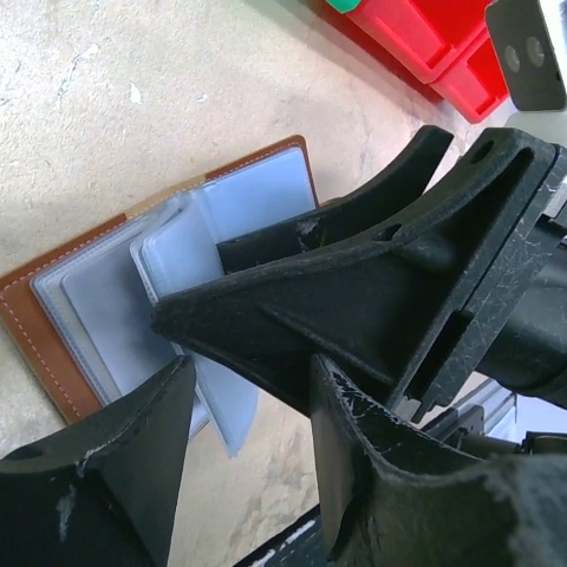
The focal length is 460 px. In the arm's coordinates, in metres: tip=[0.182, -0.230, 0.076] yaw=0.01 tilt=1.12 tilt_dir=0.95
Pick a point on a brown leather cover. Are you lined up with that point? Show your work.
Brown leather cover: at (25, 319)
Spot straight below the gripper: (250, 364)
Offset right in the image ≈ -0.044 m
Offset up in the image ≈ 0.014 m
Image right, in the arm's axes = (cos(yaw), sin(yaw)) = (cos(0.01), sin(0.01)) = (1.000, 0.010)
Image up, in the arm's axes = (-sin(yaw), cos(yaw)) = (-0.010, 1.000)
Move = offset right * image right + offset up * image up = -0.044 * (1.000, 0.010) + 0.014 * (-0.010, 1.000) = (-0.044, 0.014) m
New position = tip + move = (0.182, -0.230) + (-0.044, 0.014) = (0.138, -0.216) m
Distance to move = sqrt((-0.044)^2 + 0.014^2) = 0.046 m
Lined up (within 0.02 m)? 0.046 >= 0.02, so no
